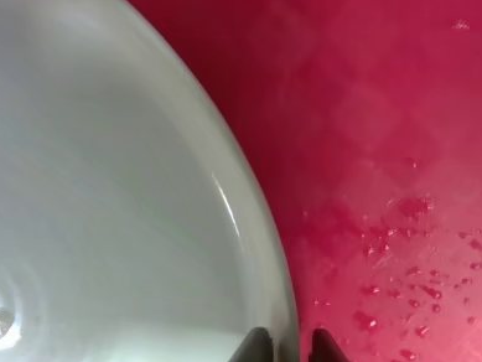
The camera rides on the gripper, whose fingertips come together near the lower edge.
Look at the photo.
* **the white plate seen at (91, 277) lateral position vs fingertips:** left 5.2 cm
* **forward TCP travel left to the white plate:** 1.5 cm
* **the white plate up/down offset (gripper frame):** up 0.9 cm
